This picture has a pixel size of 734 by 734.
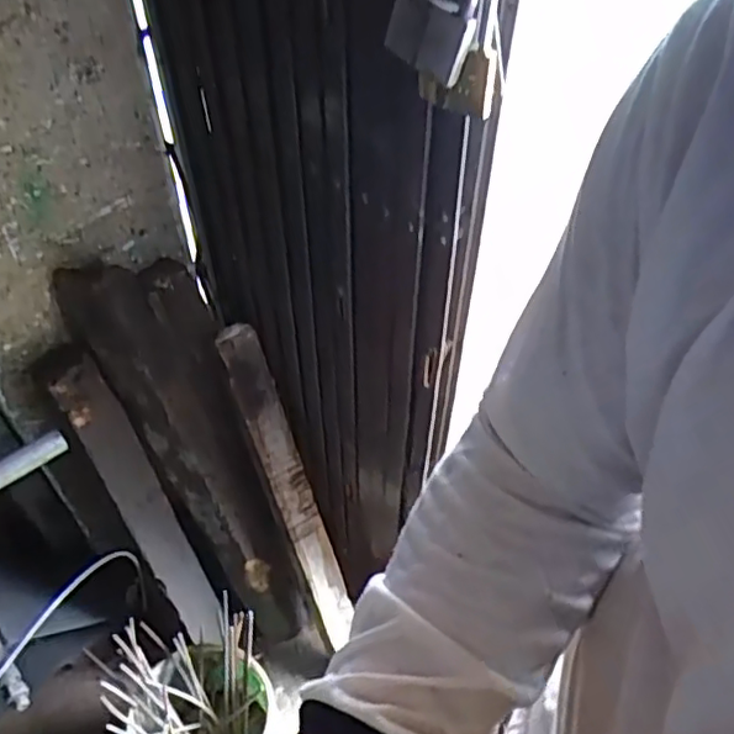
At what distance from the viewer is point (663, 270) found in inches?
8.58

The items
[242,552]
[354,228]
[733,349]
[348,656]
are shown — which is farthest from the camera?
[242,552]

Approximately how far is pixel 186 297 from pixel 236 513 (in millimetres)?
321

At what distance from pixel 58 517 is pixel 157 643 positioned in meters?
0.24

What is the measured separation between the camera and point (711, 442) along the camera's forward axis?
0.708 ft

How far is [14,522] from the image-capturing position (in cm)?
106.5

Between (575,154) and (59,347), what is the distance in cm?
63.6

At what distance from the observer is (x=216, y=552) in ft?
3.52

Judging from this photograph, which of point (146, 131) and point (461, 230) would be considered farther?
point (146, 131)

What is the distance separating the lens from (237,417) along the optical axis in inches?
41.09

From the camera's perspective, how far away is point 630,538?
1.192 feet

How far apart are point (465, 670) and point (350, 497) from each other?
2.621ft

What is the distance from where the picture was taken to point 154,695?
1.02 meters

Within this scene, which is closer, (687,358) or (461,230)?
(687,358)

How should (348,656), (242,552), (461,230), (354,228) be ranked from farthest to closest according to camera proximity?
(242,552) > (354,228) > (461,230) > (348,656)

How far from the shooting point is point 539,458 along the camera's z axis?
1.082 feet

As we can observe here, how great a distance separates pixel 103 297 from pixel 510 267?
48.6cm

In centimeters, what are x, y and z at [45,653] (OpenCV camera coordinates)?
(-46.8, 41.7, 108.6)

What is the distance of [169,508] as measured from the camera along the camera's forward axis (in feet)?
3.33

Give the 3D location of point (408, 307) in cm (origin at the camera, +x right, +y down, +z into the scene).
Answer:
(4.2, -5.9, 72.7)

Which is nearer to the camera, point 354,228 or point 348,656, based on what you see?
point 348,656

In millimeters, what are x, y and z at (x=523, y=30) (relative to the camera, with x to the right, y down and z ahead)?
(111, -239, 508)

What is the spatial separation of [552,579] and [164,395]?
2.243ft
